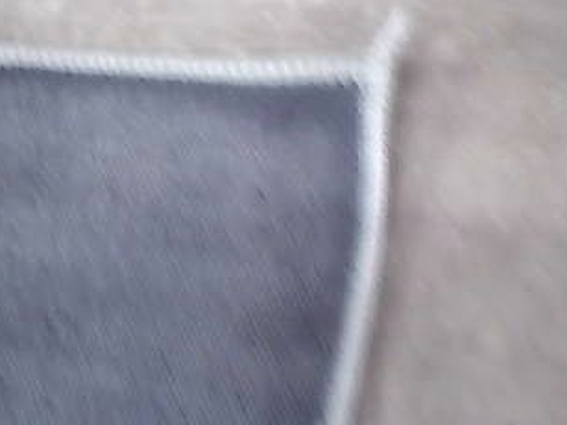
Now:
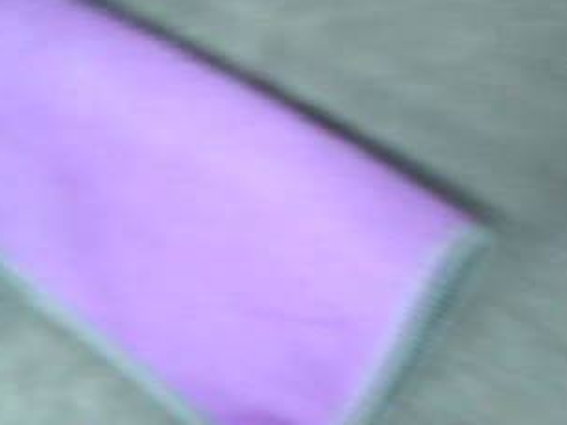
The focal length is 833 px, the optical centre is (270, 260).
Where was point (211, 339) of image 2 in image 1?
out of view
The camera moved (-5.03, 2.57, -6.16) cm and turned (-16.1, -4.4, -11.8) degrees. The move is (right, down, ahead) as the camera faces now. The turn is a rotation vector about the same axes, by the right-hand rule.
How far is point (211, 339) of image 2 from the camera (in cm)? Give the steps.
Match in image 1: out of view, so can't triangulate
Depth ≈ 30.6 cm
